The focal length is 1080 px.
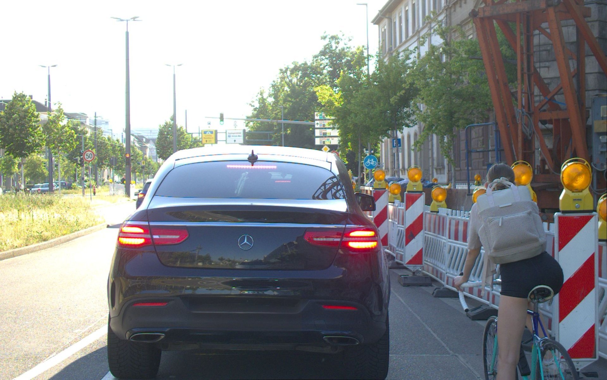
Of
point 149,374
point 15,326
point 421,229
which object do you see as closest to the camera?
point 149,374

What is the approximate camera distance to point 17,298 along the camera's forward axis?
515 inches

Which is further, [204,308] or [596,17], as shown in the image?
[596,17]

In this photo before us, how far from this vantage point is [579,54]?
15594 millimetres

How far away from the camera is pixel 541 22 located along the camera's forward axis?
51.5 feet

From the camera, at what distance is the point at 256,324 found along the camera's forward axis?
6986 millimetres

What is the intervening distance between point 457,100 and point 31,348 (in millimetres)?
22551

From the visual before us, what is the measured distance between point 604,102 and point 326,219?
9.05 meters

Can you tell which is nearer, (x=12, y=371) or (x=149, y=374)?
(x=149, y=374)

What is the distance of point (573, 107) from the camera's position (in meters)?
15.8

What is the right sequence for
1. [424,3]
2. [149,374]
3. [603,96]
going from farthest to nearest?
[424,3] > [603,96] > [149,374]

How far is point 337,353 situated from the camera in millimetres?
7929

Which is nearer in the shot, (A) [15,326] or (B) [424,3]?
(A) [15,326]

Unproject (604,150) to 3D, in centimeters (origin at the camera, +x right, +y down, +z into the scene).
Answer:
(423, -50, 1510)

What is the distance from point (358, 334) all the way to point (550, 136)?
9686 mm

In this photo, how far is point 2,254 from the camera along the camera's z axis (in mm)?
18194

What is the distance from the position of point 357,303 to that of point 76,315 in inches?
211

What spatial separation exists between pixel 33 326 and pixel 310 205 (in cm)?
454

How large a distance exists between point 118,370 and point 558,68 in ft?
38.6

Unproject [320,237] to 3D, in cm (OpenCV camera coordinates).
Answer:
(13, 34, 713)

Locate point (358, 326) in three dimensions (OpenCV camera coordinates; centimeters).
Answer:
(36, 90, 697)

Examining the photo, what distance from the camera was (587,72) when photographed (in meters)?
15.5

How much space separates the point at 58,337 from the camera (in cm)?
1003
